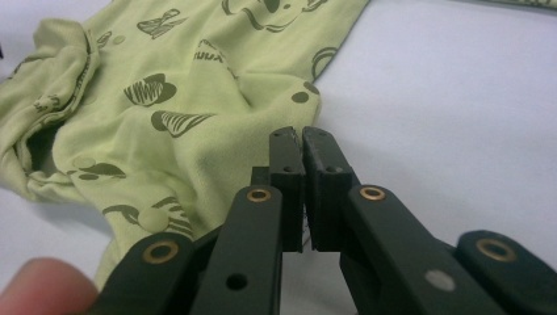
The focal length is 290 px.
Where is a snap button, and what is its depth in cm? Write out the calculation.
Pixel: (154, 219)
Edge pixels: (138, 220), (168, 220)
Span in the image = 168 - 138 = 30 px
True span ≈ 1.1 cm
Depth = focal length * true span / span in the image = 290 * 1.1 / 30 = 10.6 cm
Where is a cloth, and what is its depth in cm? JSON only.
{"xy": [147, 97], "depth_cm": 17.2}
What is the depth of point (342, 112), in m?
0.141
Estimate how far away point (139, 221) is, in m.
0.103
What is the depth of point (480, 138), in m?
0.119
